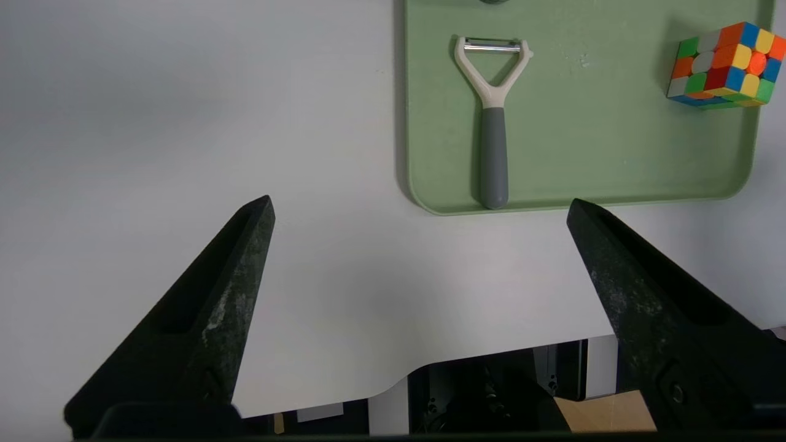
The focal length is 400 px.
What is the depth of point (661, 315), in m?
0.082
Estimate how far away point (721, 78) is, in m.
0.339
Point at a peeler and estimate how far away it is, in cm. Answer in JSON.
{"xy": [493, 123], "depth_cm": 32.9}
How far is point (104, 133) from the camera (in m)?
0.276
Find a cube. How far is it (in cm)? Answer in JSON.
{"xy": [724, 65], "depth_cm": 33.8}
